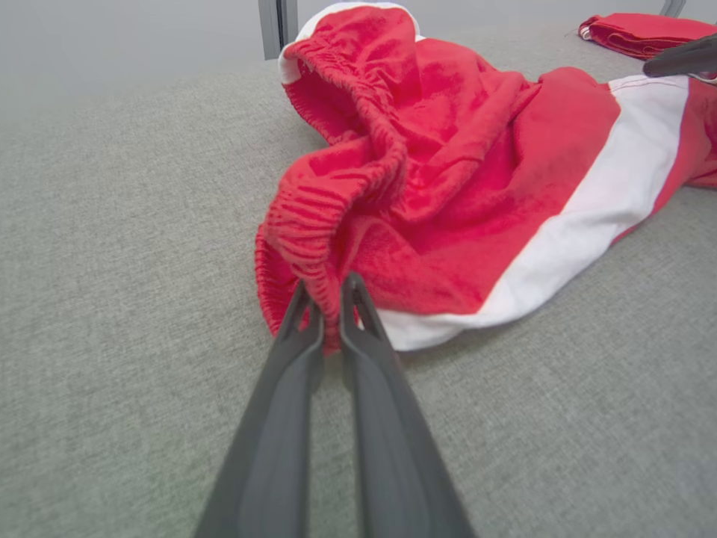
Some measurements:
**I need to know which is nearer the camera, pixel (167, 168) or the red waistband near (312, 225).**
the red waistband near (312, 225)

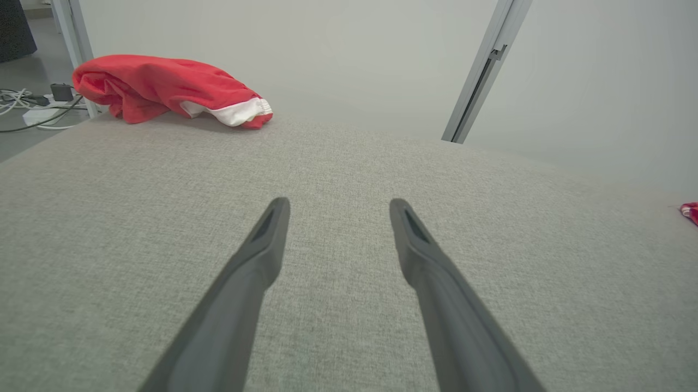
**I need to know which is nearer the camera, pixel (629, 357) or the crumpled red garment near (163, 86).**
pixel (629, 357)

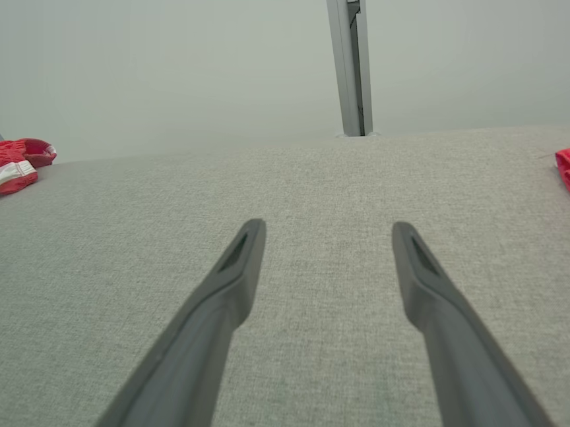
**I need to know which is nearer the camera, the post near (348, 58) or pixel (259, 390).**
pixel (259, 390)

